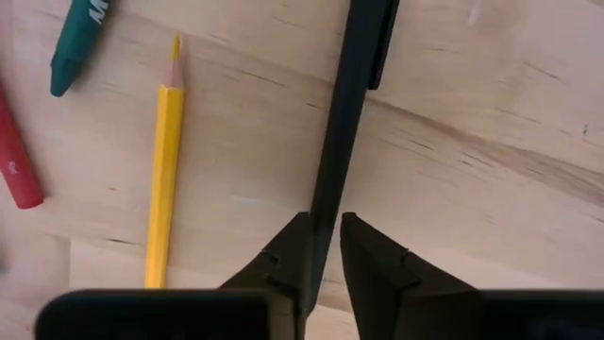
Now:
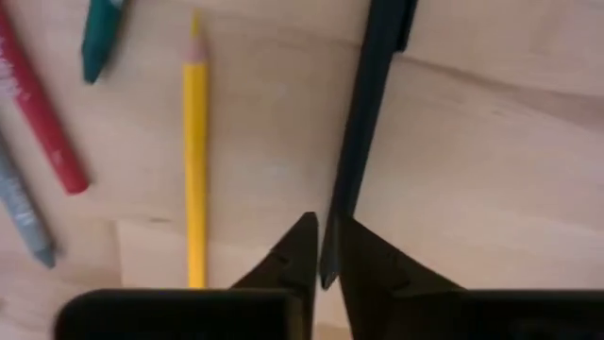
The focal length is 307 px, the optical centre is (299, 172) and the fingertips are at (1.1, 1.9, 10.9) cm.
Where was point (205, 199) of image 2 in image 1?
[170, 221]
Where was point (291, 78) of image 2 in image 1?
[266, 112]
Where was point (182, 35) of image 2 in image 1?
[161, 58]
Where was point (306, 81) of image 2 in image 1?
[280, 116]
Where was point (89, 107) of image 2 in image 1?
[54, 119]
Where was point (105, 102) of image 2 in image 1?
[73, 116]
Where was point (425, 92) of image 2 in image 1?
[396, 136]
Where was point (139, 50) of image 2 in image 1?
[114, 69]
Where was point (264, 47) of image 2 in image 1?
[242, 79]
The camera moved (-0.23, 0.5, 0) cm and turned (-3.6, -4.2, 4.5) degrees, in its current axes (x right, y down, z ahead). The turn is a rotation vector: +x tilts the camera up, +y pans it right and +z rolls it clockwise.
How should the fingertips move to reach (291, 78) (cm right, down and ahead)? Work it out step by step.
Match in image 1: (266, 112)
Lens distortion: small
Corrected for the turn = (266, 112) rotated by (3.6, 4.2, -4.5) degrees = (283, 94)
Parallax in y = 94 - 78 = 16 px
Pixels from centre = 94 - 172 = -78 px
Depth = (focal length × move down - pixels from centre × move ahead) / parallax = (307 × 0.5 - (-78) × 0) / 16 = (153.5 - 0) / 16 = 153.5 / 16 = 9.6 cm
Right of the camera = (x - centre x) × depth / focal length = (291 - 299) × 9.6 / 307 = -0.3 cm
Down from the camera = (y - centre y) × depth / focal length = (78 - 172) × 9.6 / 307 = -2.9 cm
Offset = (right, down, depth) - fingertips = (-0.3, -2.9, 9.6) - (1.1, 1.9, 10.9) = (-1.4, -4.8, -1.3) cm
Between the fingers? no
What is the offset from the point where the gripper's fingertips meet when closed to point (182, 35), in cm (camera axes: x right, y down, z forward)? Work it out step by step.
Match in image 1: (161, 58)
Lens distortion: small
Corrected for the turn = (161, 58) rotated by (3.6, 4.2, -4.5) degrees = (175, 50)
Parallax in y = 50 - 35 = 15 px
Pixels from centre = 50 - 172 = -122 px
Depth = (focal length × move down - pixels from centre × move ahead) / parallax = (307 × 0.5 - (-122) × 0) / 15 = (153.5 - 0) / 15 = 153.5 / 15 = 10.2 cm
Right of the camera = (x - centre x) × depth / focal length = (182 - 299) × 10.2 / 307 = -3.9 cm
Down from the camera = (y - centre y) × depth / focal length = (35 - 172) × 10.2 / 307 = -4.6 cm
Offset = (right, down, depth) - fingertips = (-3.9, -4.6, 10.2) - (1.1, 1.9, 10.9) = (-5.0, -6.5, -0.7) cm
Between the fingers? no
